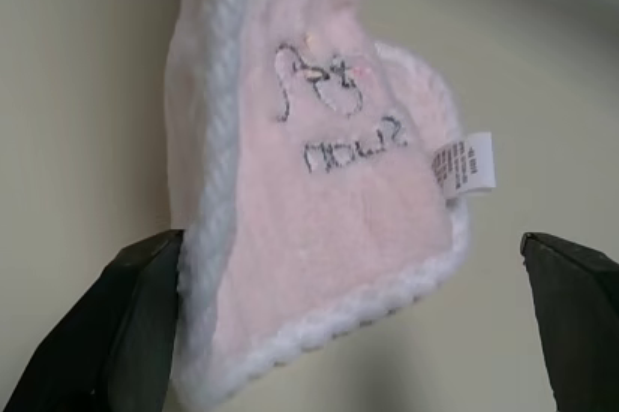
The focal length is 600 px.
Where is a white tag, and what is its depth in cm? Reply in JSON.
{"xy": [465, 159], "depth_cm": 21.5}
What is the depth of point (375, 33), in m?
0.297
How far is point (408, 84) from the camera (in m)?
0.253
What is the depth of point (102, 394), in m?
0.076
